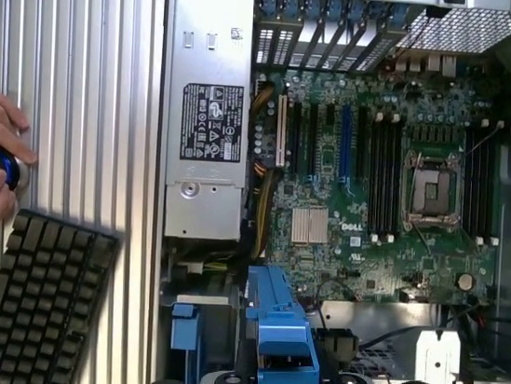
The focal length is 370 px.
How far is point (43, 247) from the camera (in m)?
0.436
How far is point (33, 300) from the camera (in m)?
0.433
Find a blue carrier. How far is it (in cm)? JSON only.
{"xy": [282, 353], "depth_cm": 12.6}
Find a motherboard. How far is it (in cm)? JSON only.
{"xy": [375, 169], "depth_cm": 46.3}
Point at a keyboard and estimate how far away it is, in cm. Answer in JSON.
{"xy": [20, 326], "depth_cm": 43.4}
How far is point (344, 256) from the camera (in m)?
0.463
